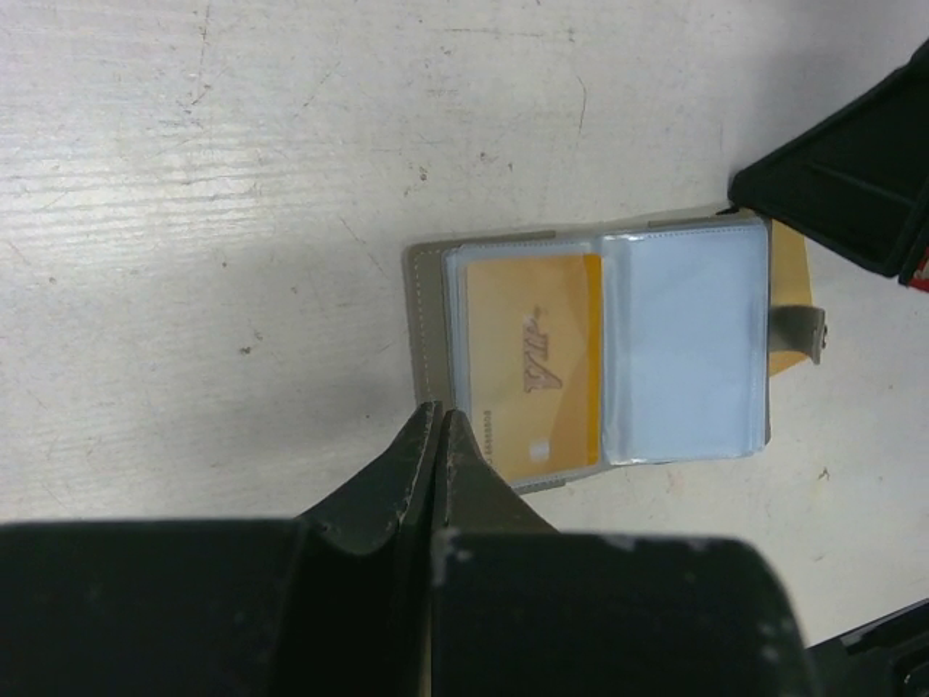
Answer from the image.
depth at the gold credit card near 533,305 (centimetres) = 20.8
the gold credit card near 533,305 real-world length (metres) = 0.083
